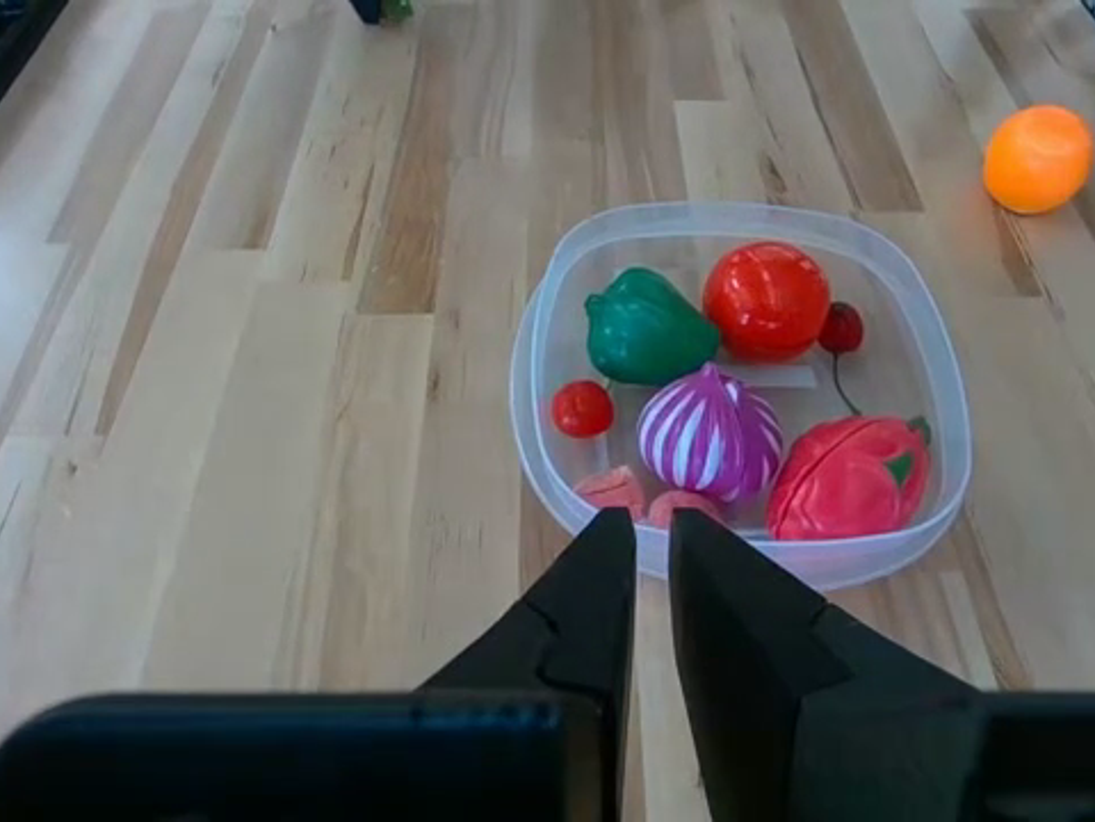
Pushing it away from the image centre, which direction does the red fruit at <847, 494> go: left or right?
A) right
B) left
A) right
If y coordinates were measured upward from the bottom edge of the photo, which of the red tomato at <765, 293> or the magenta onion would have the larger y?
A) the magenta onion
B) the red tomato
B) the red tomato
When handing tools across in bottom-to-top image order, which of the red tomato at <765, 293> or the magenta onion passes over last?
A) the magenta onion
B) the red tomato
B) the red tomato
